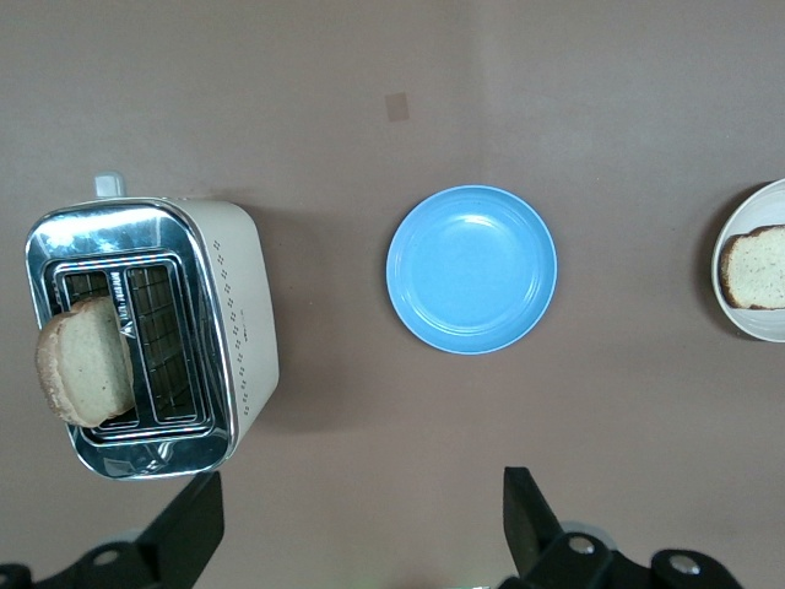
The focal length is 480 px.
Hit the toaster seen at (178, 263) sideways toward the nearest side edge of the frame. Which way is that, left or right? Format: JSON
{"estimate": "left"}

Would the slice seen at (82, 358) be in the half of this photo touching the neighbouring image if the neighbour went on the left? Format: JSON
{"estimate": "yes"}

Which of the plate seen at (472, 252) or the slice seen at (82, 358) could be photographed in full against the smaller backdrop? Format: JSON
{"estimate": "the slice"}

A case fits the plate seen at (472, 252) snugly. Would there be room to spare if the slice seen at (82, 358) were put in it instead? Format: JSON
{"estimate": "yes"}

